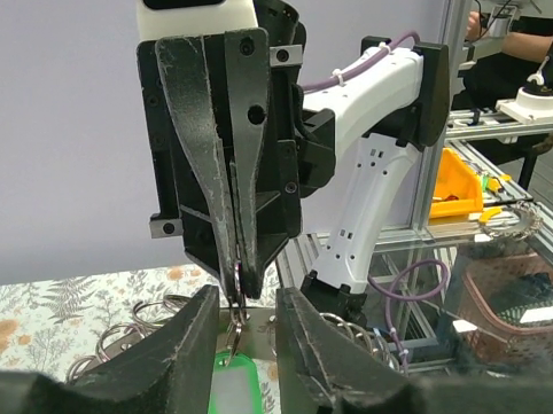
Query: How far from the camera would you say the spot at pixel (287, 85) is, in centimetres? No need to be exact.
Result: 24
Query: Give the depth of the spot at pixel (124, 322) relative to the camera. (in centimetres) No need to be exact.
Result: 72
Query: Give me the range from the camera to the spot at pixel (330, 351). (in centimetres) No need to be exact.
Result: 9
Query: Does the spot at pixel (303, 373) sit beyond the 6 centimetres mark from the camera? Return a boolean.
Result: True
